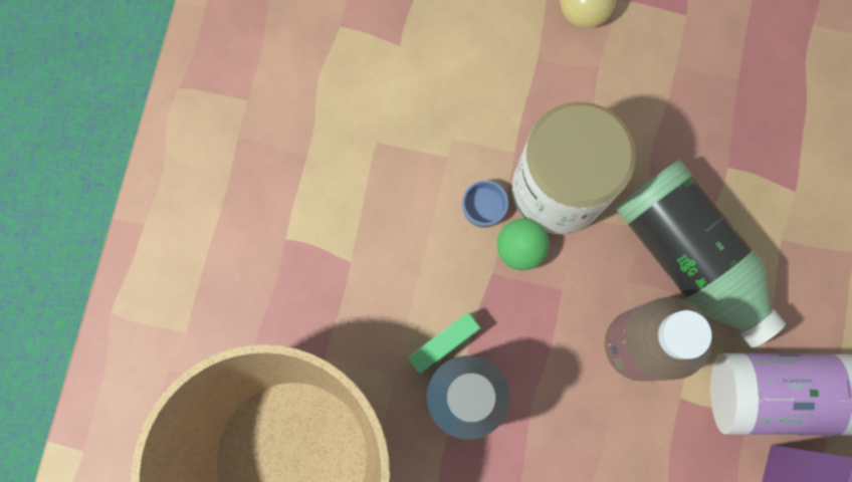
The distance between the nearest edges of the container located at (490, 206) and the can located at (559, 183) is 0.6 cm.
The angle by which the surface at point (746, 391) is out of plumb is 86°.
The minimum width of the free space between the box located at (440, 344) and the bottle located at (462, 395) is 0.5 cm.
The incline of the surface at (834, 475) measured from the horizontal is 90°.
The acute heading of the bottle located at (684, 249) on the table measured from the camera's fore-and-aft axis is 35°.
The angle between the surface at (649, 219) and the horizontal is 48°.
